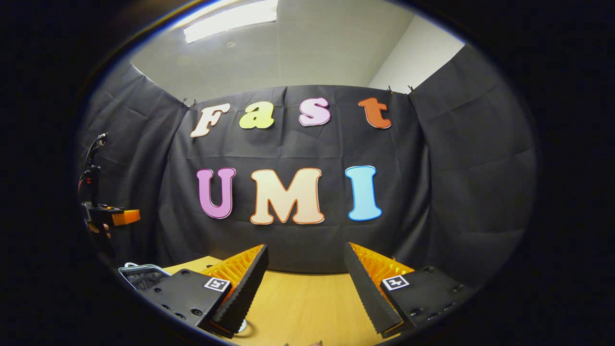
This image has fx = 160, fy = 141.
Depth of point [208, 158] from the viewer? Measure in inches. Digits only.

30.9

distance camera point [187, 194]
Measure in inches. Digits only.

28.8

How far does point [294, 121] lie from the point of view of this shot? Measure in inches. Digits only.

33.6

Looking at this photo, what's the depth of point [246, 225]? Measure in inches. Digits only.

27.4

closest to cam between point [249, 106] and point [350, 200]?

point [350, 200]

